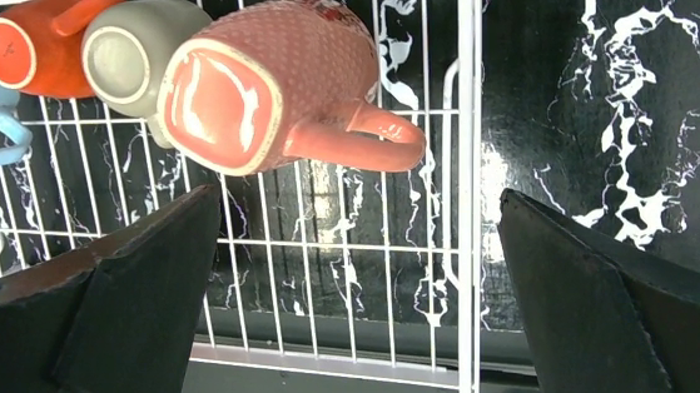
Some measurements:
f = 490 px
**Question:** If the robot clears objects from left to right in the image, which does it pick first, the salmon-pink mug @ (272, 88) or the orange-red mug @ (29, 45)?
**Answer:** the orange-red mug

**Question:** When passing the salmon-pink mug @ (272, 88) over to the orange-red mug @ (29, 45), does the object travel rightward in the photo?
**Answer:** no

